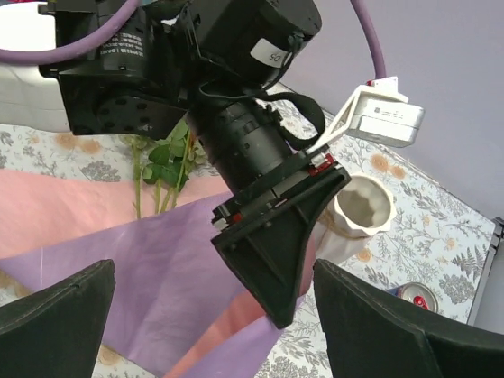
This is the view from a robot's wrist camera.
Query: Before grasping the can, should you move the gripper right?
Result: yes
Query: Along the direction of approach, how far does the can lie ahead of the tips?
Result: 133mm
